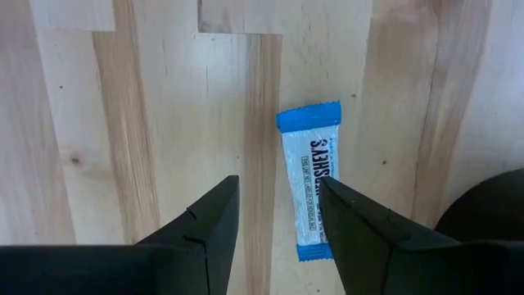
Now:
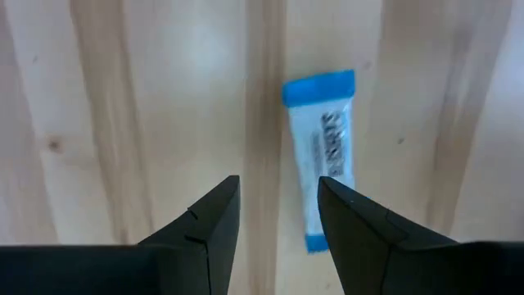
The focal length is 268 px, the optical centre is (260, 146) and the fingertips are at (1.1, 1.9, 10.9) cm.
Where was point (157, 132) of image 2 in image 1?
[165, 149]
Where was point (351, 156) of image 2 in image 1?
[338, 175]
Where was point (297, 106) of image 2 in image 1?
[290, 132]
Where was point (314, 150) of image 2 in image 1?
[304, 170]
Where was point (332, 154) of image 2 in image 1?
[320, 174]
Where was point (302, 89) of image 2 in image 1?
[294, 117]
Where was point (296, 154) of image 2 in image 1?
[288, 173]
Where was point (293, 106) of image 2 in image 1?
[286, 132]
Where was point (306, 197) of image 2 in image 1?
[297, 211]
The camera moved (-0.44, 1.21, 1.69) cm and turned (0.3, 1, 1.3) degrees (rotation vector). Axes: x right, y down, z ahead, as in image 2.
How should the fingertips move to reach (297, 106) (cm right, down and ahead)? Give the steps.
Match in image 1: (290, 132)
Lens distortion: small
With the camera's turn undone = (290, 132) rotated by (-0.3, -1, -1.3) degrees = (285, 133)
Parallax in y = 133 − 106 = 27 px
Pixels from centre = 133 − 146 = -13 px
Depth = (focal length × move down − pixels from centre × move ahead) / parallax = (268 × 1.21 − (-13) × 1.69) / 27 = (324.28 − (-21.97)) / 27 = 346.25 / 27 = 12.8 cm
Right of the camera = (x − centre x) × depth / focal length = (297 − 260) × 12.8 / 268 = 1.8 cm
Down from the camera = (y − centre y) × depth / focal length = (106 − 146) × 12.8 / 268 = -1.9 cm
From the fingertips = (right, down, depth) − fingertips = (1.8, -1.9, 12.8) − (1.1, 1.9, 10.9) = (0.7, -3.8, 1.9) cm
Would closing now pinch that exact spot? no
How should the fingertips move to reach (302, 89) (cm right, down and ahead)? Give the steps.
Match in image 1: (294, 117)
Lens distortion: small
With the camera's turn undone = (294, 117) rotated by (-0.3, -1, -1.3) degrees = (289, 118)
Parallax in y = 118 − 89 = 29 px
Pixels from centre = 118 − 146 = -28 px
Depth = (focal length × move down − pixels from centre × move ahead) / parallax = (268 × 1.21 − (-28) × 1.69) / 29 = (324.28 − (-47.32)) / 29 = 371.6 / 29 = 12.8 cm
Right of the camera = (x − centre x) × depth / focal length = (302 − 260) × 12.8 / 268 = 2.0 cm
Down from the camera = (y − centre y) × depth / focal length = (89 − 146) × 12.8 / 268 = -2.7 cm
From the fingertips = (right, down, depth) − fingertips = (2.0, -2.7, 12.8) − (1.1, 1.9, 10.9) = (0.9, -4.6, 1.9) cm
Would closing now pinch that exact spot? no
